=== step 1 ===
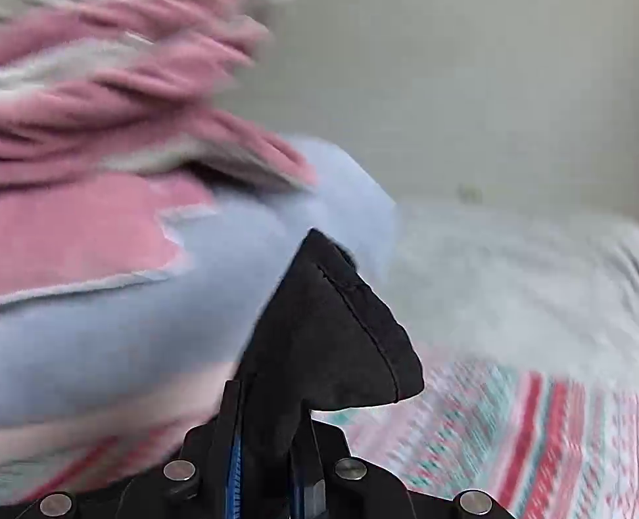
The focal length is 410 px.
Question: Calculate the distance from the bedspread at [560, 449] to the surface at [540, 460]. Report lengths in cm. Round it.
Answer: 2 cm

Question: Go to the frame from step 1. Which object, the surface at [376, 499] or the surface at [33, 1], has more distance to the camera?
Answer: The surface at [33, 1]

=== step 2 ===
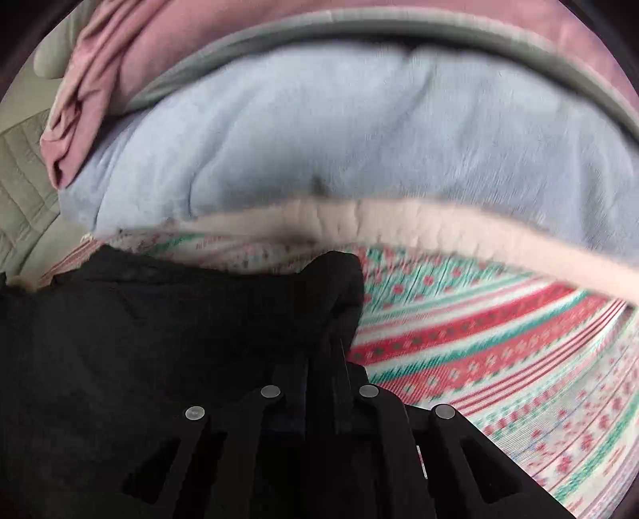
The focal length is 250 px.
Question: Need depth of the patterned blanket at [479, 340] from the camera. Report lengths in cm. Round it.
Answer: 14 cm

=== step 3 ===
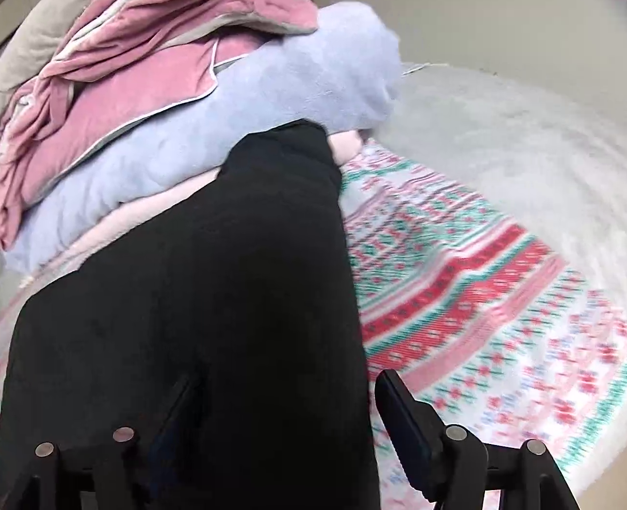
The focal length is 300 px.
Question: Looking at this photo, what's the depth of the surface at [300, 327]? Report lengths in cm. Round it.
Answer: 12 cm

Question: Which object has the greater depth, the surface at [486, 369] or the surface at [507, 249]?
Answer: The surface at [507, 249]

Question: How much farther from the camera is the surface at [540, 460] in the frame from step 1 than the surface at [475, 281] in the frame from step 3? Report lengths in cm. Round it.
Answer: 6 cm

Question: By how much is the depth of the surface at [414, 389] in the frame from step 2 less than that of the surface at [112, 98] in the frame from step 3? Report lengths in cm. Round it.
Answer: 16 cm

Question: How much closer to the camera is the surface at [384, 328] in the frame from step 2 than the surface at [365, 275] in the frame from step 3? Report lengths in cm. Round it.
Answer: 7 cm

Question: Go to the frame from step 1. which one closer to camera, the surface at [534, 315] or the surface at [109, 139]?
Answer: The surface at [109, 139]

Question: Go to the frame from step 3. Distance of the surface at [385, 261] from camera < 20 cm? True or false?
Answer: False

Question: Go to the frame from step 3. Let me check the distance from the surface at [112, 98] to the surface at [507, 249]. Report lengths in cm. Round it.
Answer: 47 cm

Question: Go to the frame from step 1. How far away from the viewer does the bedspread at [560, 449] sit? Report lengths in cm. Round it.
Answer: 26 cm

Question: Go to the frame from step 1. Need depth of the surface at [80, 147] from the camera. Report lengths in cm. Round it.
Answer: 26 cm

